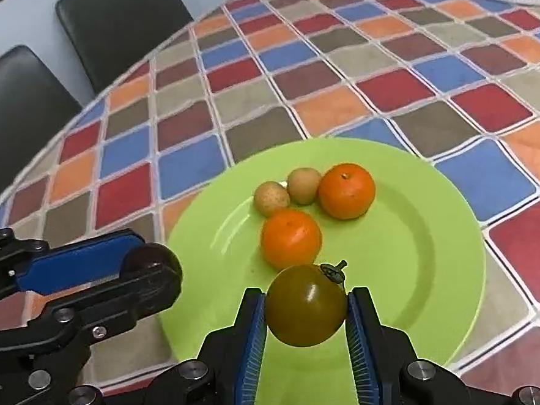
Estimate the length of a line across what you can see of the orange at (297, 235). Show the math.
True span ≈ 4.0 cm
Endpoints: (260, 243), (320, 231)
Span in pixels = √((320 − 260)² + (243 − 231)²) = 61 px
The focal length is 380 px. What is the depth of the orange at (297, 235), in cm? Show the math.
Depth = focal length × true span / span in pixels = 380 × 4.0 / 61 = 24.9 cm
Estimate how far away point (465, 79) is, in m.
0.386
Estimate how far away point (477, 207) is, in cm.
27.0
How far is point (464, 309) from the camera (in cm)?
20.0
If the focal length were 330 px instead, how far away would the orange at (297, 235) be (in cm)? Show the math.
Depth = focal length × true span / span in pixels = 330 × 4.0 / 61 = 21.6 cm
